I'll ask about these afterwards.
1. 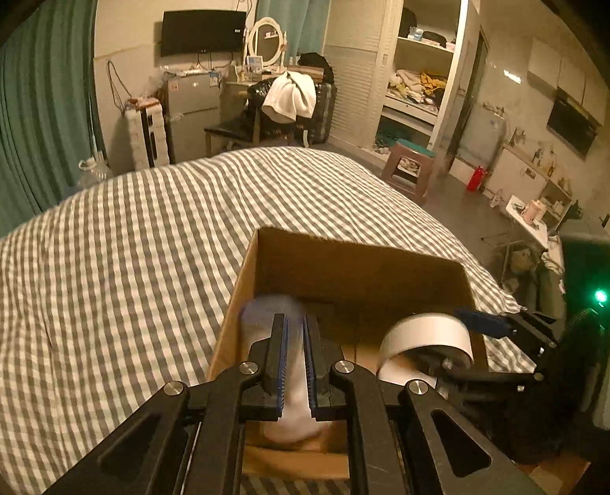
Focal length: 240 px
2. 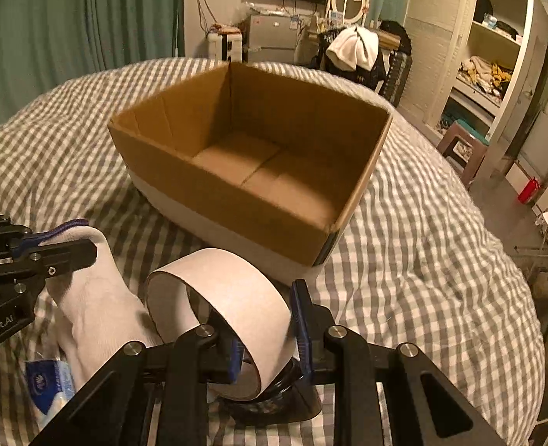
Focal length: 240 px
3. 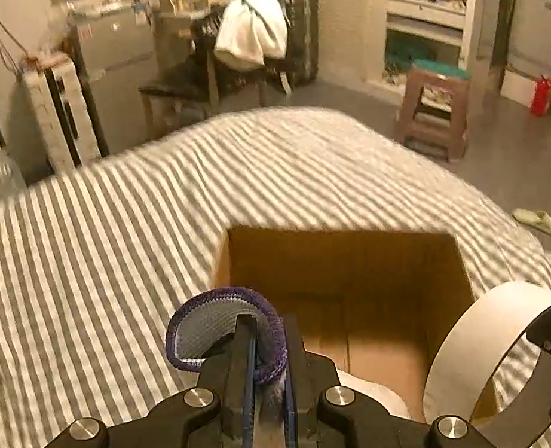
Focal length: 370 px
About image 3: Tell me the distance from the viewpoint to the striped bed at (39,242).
It's 39.4cm away.
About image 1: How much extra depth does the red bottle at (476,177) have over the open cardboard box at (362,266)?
About 209.0cm.
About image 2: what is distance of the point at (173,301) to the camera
About 12.4cm from the camera.
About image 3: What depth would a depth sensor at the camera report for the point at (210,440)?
6.8cm from the camera.
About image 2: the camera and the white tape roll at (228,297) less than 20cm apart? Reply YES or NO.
YES
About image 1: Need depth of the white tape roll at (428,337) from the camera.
Looks like 14.0cm.
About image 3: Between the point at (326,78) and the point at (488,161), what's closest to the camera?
The point at (488,161) is closest.
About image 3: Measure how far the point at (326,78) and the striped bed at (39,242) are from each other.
Roughly 266.9cm.
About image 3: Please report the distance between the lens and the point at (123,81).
175.9cm.
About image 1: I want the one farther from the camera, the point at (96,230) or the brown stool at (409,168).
The farther one is the brown stool at (409,168).
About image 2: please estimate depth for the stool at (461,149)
The camera is 150.8cm from the stool at (461,149).
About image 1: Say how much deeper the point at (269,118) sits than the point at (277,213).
Roughly 73.7cm farther from the camera.
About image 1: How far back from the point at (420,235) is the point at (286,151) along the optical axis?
Something like 15.6cm.
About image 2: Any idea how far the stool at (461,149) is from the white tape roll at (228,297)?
225.0cm or so.
